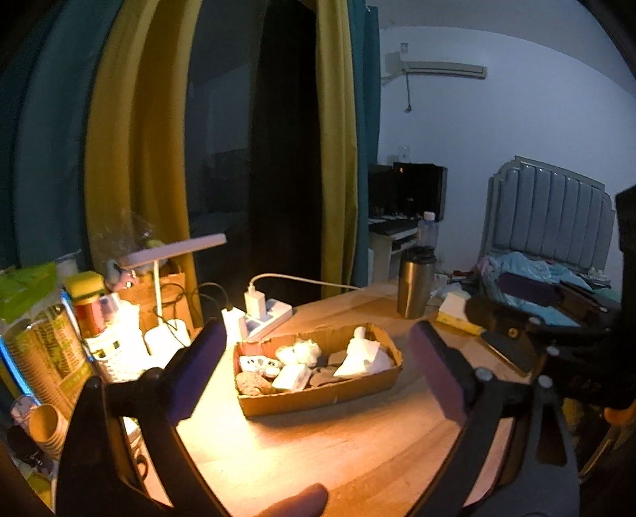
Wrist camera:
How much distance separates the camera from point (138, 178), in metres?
Roughly 0.443 metres from the viewpoint.
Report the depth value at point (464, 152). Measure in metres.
Somewhere near 1.708 metres.
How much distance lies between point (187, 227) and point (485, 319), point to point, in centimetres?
56.6 centimetres or so.
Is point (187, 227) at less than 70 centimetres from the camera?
yep
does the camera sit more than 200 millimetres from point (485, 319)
nope
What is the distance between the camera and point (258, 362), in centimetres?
38.1 centimetres or so.
